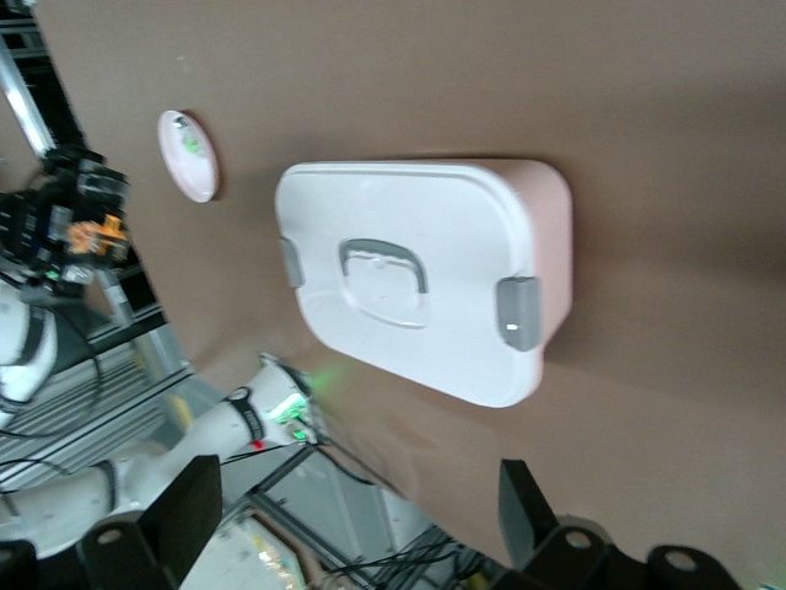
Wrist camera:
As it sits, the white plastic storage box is 16 cm tall.
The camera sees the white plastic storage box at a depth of 43 cm.
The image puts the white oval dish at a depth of 96 cm.
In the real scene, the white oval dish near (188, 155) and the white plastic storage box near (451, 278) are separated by 75 cm, point to point.
